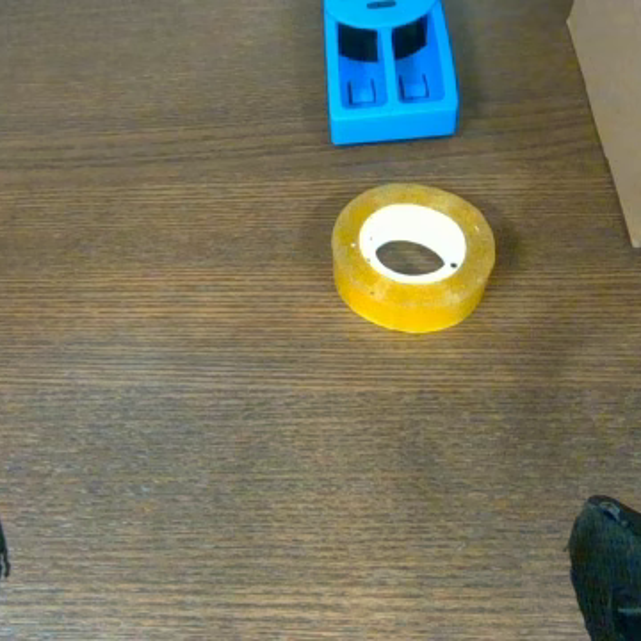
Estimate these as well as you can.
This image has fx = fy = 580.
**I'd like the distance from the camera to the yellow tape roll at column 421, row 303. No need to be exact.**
about 19 cm

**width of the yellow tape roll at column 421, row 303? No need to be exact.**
about 6 cm

